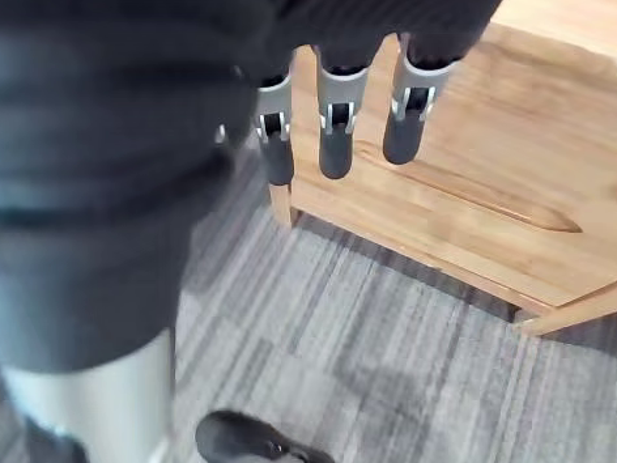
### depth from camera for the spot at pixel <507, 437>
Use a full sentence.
The distance from the camera to the spot at pixel <507, 437> is 61.6 cm.

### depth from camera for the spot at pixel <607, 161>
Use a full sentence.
The distance from the camera to the spot at pixel <607, 161> is 31.0 cm.

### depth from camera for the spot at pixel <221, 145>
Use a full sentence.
The distance from the camera to the spot at pixel <221, 145> is 6.4 cm.

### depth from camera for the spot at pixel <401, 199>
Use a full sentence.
The distance from the camera to the spot at pixel <401, 199> is 47.9 cm.

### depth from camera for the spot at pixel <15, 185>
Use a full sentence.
The distance from the camera to the spot at pixel <15, 185> is 4.8 cm.

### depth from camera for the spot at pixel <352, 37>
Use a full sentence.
The distance from the camera to the spot at pixel <352, 37> is 8.0 cm.

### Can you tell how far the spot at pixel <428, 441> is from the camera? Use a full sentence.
The spot at pixel <428, 441> lies at roughly 60.6 cm from the camera.

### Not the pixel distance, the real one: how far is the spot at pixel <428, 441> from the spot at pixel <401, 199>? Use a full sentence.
Taking depth into account, the spot at pixel <428, 441> and the spot at pixel <401, 199> are 36.0 cm apart.

